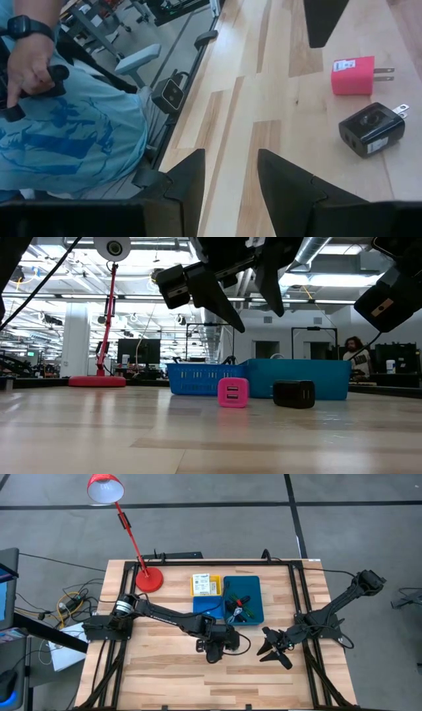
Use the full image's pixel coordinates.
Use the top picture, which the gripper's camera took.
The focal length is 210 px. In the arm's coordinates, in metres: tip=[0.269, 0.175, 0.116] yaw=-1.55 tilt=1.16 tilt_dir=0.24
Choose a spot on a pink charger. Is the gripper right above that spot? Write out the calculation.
Pink charger: pixel (352, 73)
Where the gripper would land: (288, 228)
Gap right in the image ≈ 0.108 m
Gap up in the image ≈ 0.130 m
Image right, in the arm's axes = (cos(yaw), sin(yaw)) = (cos(-1.55), sin(-1.55)) = (0.021, -1.000)
Image up, in the arm's axes = (-sin(yaw), cos(yaw)) = (1.000, 0.021)
Move = gap right × image right + gap up × image up = 0.108 × (0.021, -1.000) + 0.130 × (1.000, 0.021) = (0.132, -0.105) m
Goal = tip + move = (0.269, 0.175) + (0.132, -0.105) = (0.401, 0.070) m
Length of the move = √(0.132² + (-0.105)²) = 0.169 m
Lined up (within 0.02 m)? 0.169 ≥ 0.02, so no
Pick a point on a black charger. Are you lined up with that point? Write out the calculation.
Black charger: pixel (370, 129)
Where the gripper would land: (288, 228)
Gap right in the image ≈ 0.092 m
Gap up in the image ≈ 0.059 m
Image right, in the arm's axes = (cos(yaw), sin(yaw)) = (cos(-1.55), sin(-1.55)) = (0.021, -1.000)
Image up, in the arm's axes = (-sin(yaw), cos(yaw)) = (1.000, 0.021)
Move = gap right × image right + gap up × image up = 0.092 × (0.021, -1.000) + 0.059 × (1.000, 0.021) = (0.061, -0.091) m
Goal = tip + move = (0.269, 0.175) + (0.061, -0.091) = (0.330, 0.084) m
Length of the move = √(0.061² + (-0.091)²) = 0.110 m
Lined up (within 0.02 m)? 0.110 ≥ 0.02, so no
